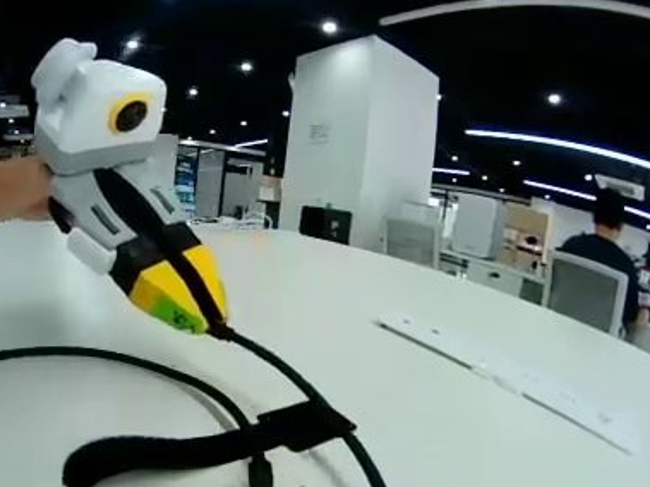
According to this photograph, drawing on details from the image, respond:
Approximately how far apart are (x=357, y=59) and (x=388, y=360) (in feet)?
10.149

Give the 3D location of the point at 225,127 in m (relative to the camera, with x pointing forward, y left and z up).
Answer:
(5.424, 1.484, 1.897)

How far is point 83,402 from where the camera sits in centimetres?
14.2

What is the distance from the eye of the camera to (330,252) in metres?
0.924

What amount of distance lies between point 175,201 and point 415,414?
0.207m

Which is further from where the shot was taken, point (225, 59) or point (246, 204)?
point (246, 204)

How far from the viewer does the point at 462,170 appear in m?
5.788

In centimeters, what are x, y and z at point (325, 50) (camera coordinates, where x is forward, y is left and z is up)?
(311.7, -8.0, 185.8)

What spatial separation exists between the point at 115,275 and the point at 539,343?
1.590ft

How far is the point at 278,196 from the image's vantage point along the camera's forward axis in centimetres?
375.8

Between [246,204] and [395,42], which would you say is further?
[246,204]

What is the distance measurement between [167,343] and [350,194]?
8.830 ft

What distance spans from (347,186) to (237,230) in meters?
1.888

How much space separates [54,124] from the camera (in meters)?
0.159

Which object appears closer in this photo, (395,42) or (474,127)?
(395,42)

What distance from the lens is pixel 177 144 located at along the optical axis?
533.7cm

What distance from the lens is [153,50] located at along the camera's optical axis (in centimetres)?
333.3

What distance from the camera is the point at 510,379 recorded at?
27.1cm

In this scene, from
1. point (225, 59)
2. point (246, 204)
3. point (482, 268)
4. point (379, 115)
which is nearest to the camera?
point (482, 268)

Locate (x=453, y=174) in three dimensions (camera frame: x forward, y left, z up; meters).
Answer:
(5.916, -2.221, 1.261)

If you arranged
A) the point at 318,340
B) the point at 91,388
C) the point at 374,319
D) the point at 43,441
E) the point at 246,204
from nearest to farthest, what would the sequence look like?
1. the point at 43,441
2. the point at 91,388
3. the point at 318,340
4. the point at 374,319
5. the point at 246,204

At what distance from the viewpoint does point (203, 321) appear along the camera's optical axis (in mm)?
187

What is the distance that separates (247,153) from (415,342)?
5.732 m
